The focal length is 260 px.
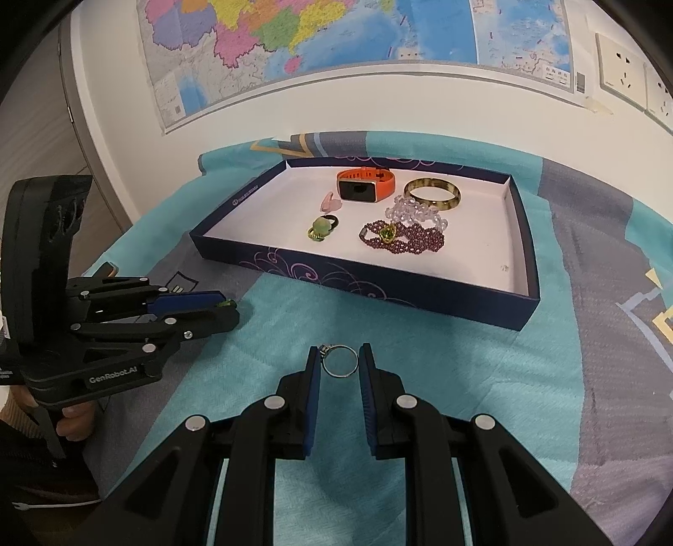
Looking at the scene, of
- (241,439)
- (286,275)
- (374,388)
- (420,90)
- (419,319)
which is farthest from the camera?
(420,90)

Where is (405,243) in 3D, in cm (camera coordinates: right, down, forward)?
(5.5, -3.8, 20.3)

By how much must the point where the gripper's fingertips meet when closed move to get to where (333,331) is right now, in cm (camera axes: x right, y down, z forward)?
(-0.4, -1.1, 3.3)

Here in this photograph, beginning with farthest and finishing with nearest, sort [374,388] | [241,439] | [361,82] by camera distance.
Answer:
1. [361,82]
2. [374,388]
3. [241,439]

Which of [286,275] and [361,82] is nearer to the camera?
[286,275]

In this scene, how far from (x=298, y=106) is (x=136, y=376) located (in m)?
0.440

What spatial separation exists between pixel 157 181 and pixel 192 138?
38.1 centimetres

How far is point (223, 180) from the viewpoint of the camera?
1.406 feet

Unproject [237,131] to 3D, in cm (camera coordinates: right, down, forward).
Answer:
(-21.1, -33.5, 43.9)

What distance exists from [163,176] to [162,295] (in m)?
0.827

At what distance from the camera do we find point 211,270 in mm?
230

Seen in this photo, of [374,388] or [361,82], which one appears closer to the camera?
[374,388]

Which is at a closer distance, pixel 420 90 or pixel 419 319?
pixel 419 319

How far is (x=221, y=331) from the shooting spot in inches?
6.17

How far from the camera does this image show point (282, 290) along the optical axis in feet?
0.639

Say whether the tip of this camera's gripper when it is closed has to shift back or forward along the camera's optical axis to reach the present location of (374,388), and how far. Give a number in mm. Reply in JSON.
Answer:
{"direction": "back", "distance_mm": 41}

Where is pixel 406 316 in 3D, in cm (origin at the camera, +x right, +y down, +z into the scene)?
(4.3, 1.7, 16.0)

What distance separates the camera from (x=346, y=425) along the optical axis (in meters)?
0.120

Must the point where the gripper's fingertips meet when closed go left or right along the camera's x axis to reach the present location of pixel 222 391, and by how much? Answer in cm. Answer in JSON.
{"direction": "left", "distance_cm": 7.4}

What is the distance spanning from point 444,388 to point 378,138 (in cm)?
33.8

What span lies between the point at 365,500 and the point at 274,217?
26.7 centimetres

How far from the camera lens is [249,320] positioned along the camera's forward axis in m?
0.180

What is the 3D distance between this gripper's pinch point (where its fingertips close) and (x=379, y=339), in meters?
0.034

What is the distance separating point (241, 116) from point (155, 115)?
1.303 feet

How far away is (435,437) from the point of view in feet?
0.199

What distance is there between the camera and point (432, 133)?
0.297 metres

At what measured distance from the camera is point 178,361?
16.3 cm
